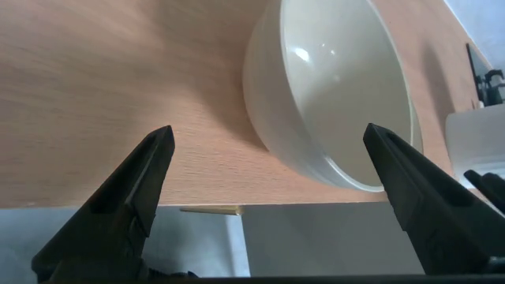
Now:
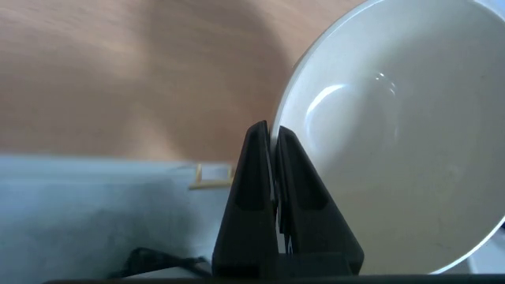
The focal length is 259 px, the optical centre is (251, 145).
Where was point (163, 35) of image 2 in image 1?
[160, 74]
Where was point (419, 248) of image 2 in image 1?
out of view
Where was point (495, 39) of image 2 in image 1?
out of view
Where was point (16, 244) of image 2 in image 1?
out of view
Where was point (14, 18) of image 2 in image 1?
out of view
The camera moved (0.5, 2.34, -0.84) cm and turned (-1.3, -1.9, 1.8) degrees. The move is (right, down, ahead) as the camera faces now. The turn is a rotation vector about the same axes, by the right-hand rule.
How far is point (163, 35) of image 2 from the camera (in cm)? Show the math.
Match in image 1: (160, 74)
Lens distortion: small
Corrected for the turn = (160, 74) rotated by (1.3, 1.9, -1.8) degrees = (167, 71)
Parallax in y = 71 - 35 = 36 px
Pixels from centre = 71 - 145 = -74 px
Depth = (focal length * move down - pixels from centre * move ahead) / parallax = (259 * 2.34 - (-74) * (-0.84)) / 36 = (606.06 - 62.16) / 36 = 543.9 / 36 = 15.1 cm
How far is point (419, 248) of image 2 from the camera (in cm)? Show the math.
Match in image 1: out of view, so can't triangulate
Depth: about 14.8 cm
